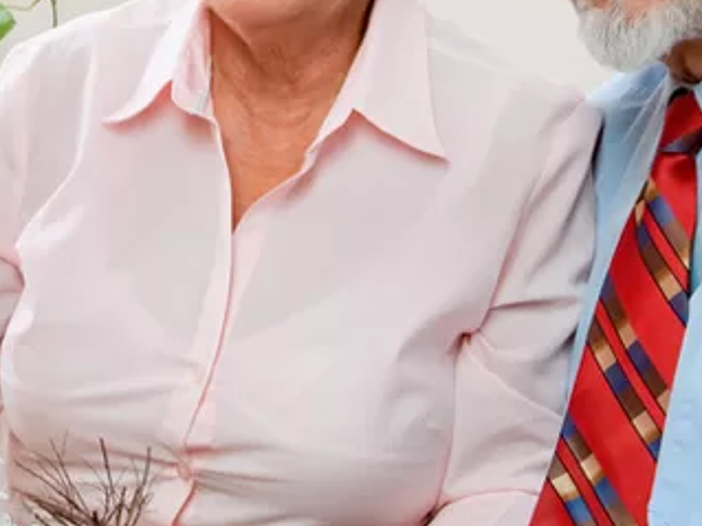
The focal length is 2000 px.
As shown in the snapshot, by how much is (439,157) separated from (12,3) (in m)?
1.69

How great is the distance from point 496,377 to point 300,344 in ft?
0.56

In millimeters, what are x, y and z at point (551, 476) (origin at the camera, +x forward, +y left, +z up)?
(1610, -158, -169)

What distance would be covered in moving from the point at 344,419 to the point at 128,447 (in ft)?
0.63

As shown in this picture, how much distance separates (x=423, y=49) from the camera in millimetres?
1829

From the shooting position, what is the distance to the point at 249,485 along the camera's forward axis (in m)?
1.71

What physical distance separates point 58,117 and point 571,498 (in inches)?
23.2

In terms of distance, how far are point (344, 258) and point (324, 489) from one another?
203 mm

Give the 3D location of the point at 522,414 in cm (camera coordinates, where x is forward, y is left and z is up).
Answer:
(172, -14, -13)

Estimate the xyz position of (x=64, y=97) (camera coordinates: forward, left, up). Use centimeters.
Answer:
(182, 26, 15)

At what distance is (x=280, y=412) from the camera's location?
1.70m

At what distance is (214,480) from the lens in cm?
172

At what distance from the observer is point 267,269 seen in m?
1.75

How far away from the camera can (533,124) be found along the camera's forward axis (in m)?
1.79

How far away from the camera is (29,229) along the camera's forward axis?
1.79 m

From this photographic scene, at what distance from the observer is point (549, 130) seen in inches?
70.6

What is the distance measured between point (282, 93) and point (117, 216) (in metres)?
0.20

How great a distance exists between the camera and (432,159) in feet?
5.81
